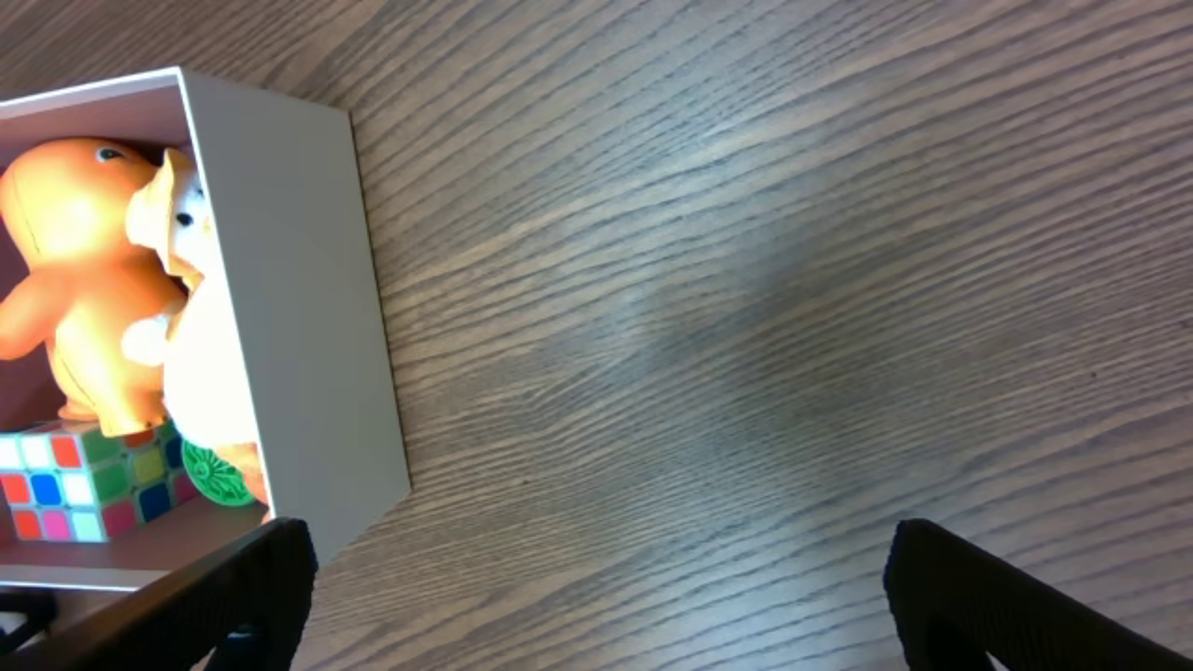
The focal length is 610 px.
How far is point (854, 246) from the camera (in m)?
0.243
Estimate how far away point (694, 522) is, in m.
0.280
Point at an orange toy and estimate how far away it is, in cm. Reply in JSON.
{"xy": [97, 286], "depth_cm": 26.8}
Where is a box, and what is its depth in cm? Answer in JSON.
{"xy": [271, 140], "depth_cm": 23.3}
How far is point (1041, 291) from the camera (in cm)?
23.1
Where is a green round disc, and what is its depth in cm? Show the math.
Pixel: (217, 478)
Endpoints: (183, 446), (244, 506)
Size in the image = √((244 − 183)² + (506 − 446)²) = 86 px
Physical size ≈ 4.4 cm
Distance from the camera = focal length × physical size / size in the image = 610 × 4.4 / 86 = 31.2 cm
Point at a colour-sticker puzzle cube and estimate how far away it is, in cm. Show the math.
Pixel: (88, 483)
Endpoints: (98, 425), (98, 541)
Size in the image = 541 − 425 = 116 px
Physical size ≈ 5.5 cm
Distance from the camera = focal length × physical size / size in the image = 610 × 5.5 / 116 = 28.9 cm
